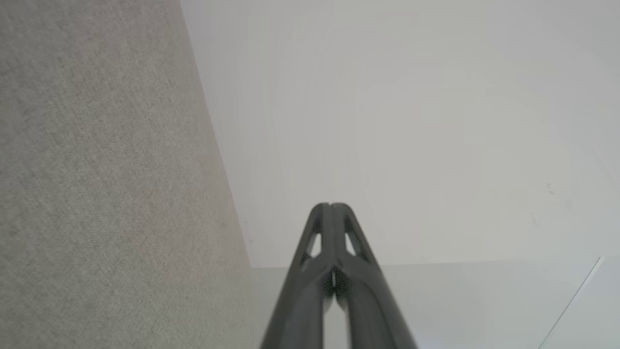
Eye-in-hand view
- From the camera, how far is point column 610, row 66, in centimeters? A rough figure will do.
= 43
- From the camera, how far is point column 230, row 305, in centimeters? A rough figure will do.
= 46
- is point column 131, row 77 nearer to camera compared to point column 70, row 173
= No.
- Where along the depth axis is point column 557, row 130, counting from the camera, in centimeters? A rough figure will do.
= 51
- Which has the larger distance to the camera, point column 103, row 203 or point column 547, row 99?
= point column 547, row 99
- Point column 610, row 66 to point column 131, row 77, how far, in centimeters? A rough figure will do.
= 61
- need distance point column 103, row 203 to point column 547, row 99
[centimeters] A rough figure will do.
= 58
